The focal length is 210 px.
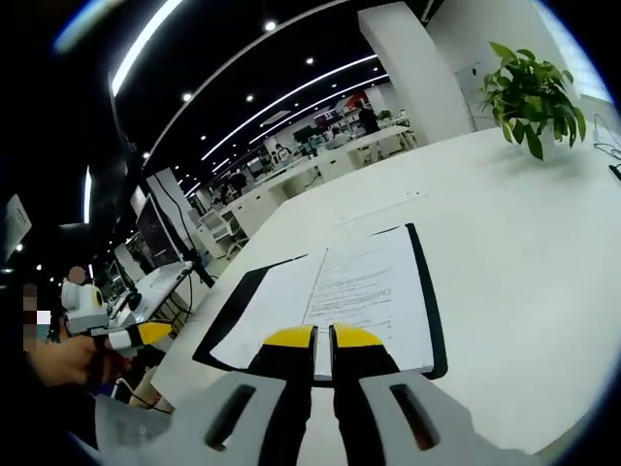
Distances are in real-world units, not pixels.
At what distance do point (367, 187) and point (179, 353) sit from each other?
2.684 feet

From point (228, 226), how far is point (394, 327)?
3.242 meters

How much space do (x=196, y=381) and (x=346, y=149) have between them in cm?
258.1

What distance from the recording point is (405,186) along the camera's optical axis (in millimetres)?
580

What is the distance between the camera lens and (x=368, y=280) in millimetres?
317

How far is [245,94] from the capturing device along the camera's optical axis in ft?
11.866

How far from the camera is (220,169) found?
5606mm

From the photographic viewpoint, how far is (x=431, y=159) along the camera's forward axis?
68.7 cm

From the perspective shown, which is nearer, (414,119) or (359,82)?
(414,119)

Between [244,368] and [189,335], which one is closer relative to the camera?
[244,368]

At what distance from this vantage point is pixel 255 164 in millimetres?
5691

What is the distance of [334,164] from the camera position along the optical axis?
2300mm

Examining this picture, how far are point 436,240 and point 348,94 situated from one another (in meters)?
6.903

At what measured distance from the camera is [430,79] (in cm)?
171.4

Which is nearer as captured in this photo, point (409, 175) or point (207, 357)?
point (207, 357)

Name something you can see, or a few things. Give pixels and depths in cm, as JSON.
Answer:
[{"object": "folder", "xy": [427, 311], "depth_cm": 22.0}]

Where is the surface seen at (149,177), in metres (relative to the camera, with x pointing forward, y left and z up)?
(3.374, 3.883, 1.398)

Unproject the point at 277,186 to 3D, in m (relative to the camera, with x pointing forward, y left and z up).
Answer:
(2.899, 0.594, 0.747)
